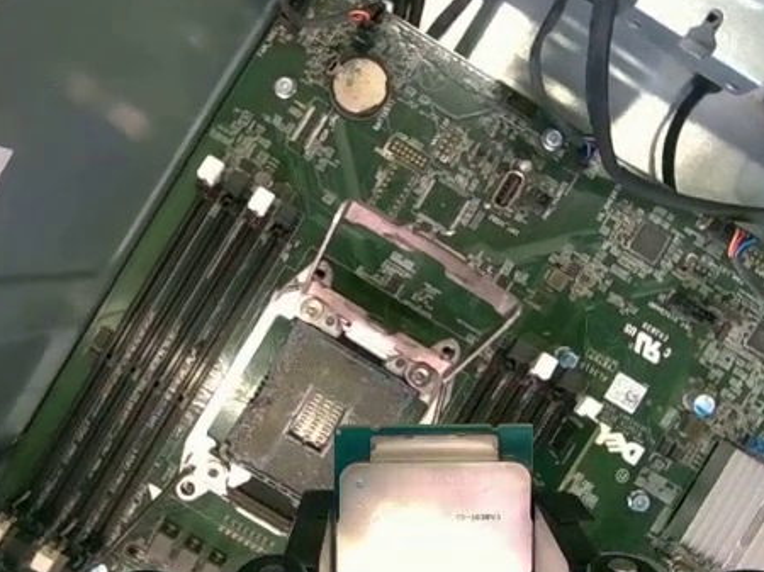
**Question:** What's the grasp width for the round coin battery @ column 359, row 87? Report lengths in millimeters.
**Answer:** 20

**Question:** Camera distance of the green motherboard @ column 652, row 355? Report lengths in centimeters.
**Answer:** 25.6

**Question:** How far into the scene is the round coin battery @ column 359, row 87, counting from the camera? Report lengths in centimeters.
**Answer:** 24.5

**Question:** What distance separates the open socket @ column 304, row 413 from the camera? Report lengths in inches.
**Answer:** 9.8

